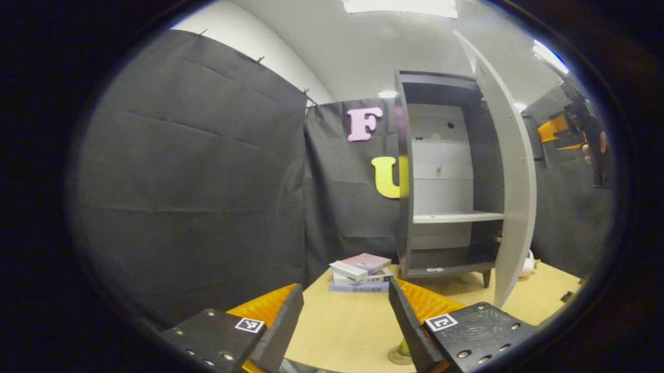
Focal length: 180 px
Of the two, point (457, 255) and point (357, 60), the farther is point (357, 60).
From where the picture was taken, point (385, 65) is about 2.15m away.
From the viewpoint, point (354, 82) is farther than point (392, 102) by approximately 1.46m.
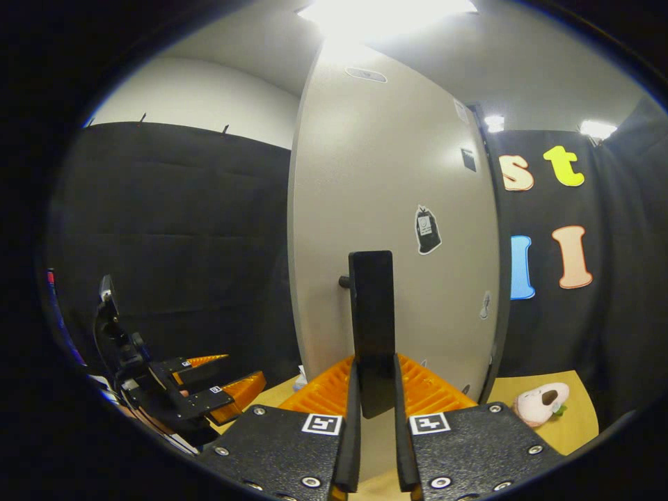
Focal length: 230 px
Of the two, point (424, 232) and point (364, 142), the farther is point (424, 232).
From where the picture was taken, the door seen at (390, 209) is about 0.17m away.
From the viewpoint, point (527, 264) is farther than point (460, 228) by approximately 0.35m.
